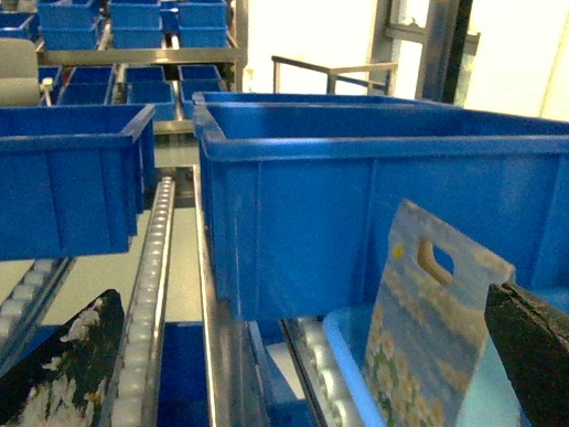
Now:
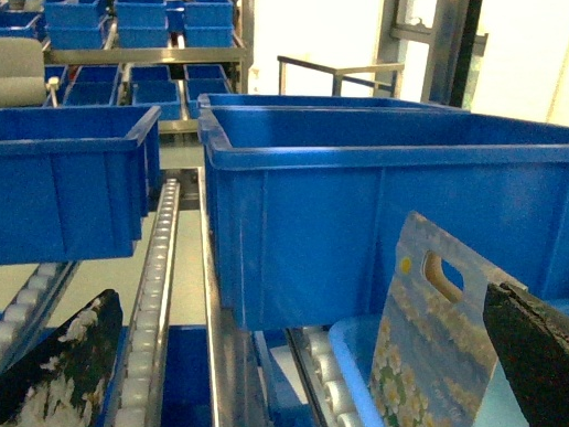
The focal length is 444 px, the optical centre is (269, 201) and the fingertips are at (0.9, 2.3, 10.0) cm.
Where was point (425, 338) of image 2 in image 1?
[417, 321]
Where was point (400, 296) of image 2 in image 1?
[393, 282]
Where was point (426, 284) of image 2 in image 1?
[417, 269]
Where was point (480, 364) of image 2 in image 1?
[469, 344]
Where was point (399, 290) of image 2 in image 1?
[392, 276]
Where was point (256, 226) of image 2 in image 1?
[251, 218]
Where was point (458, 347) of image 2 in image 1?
[449, 328]
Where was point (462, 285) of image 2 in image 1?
[452, 268]
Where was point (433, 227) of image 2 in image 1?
[425, 214]
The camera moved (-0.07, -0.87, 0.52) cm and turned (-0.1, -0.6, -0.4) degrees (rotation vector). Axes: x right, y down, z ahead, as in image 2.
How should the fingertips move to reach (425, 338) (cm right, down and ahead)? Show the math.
In image 1: (417, 321)
Lens distortion: small
Corrected for the turn = (417, 321) rotated by (0.1, 0.6, 0.4) degrees = (421, 322)
Shift in y = 322 - 338 = -16 px
Pixels from centre = 322 - 201 = 121 px
Depth = (focal length · move down - pixels from centre · move ahead) / shift = (444 · (-0.87) - 121 · 0.52) / (-16) = (-386.28 - 62.92) / (-16) = -449.2 / (-16) = 28.1 cm
Right of the camera = (x - centre x) · depth / focal length = (425 - 269) · 28.1 / 444 = 9.9 cm
Down from the camera = (y - centre y) · depth / focal length = (338 - 201) · 28.1 / 444 = 8.7 cm
Offset = (right, down, depth) - fingertips = (9.9, 8.7, 28.1) - (0.9, 2.3, 10.0) = (9.0, 6.4, 18.1) cm
Between the fingers? no
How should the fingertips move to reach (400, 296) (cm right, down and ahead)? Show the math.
In image 1: (393, 282)
Lens distortion: small
Corrected for the turn = (393, 282) rotated by (0.1, 0.6, 0.4) degrees = (397, 282)
Shift in y = 282 - 296 = -14 px
Pixels from centre = 282 - 201 = 81 px
Depth = (focal length · move down - pixels from centre · move ahead) / shift = (444 · (-0.87) - 81 · 0.52) / (-14) = (-386.28 - 42.12) / (-14) = -428.4 / (-14) = 30.6 cm
Right of the camera = (x - centre x) · depth / focal length = (400 - 269) · 30.6 / 444 = 9.0 cm
Down from the camera = (y - centre y) · depth / focal length = (296 - 201) · 30.6 / 444 = 6.5 cm
Offset = (right, down, depth) - fingertips = (9.0, 6.5, 30.6) - (0.9, 2.3, 10.0) = (8.1, 4.2, 20.6) cm
Between the fingers? no
